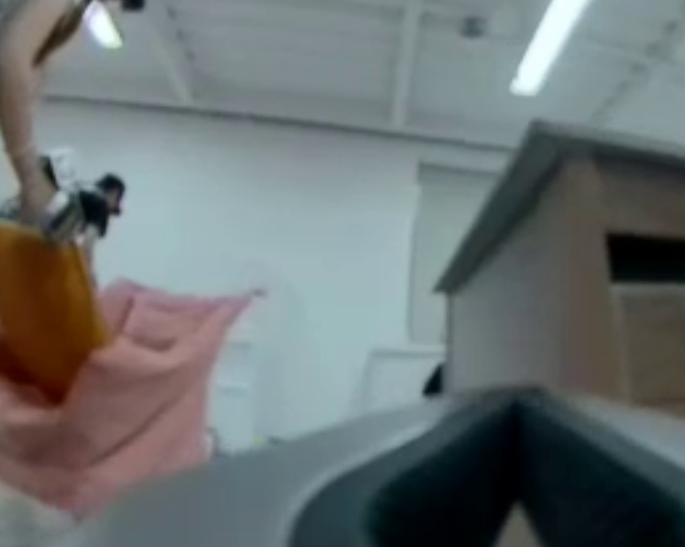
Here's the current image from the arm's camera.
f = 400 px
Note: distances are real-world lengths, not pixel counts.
direct distance pixel column 274, row 30–pixel column 237, row 46: 1.3 feet
real distance pixel column 250, row 330 to pixel column 412, row 134: 7.1 feet
distance from camera to pixel column 248, row 250: 11.0 feet
pixel column 665, row 99 camera range: 7.9 feet
lens-to-pixel column 274, row 30 distance: 9.0 feet
estimated depth of pixel column 412, row 134: 11.6 feet
shallower of pixel column 250, row 330 and pixel column 590, row 296: pixel column 590, row 296
pixel column 237, row 46 depth from viewpoint: 9.8 feet
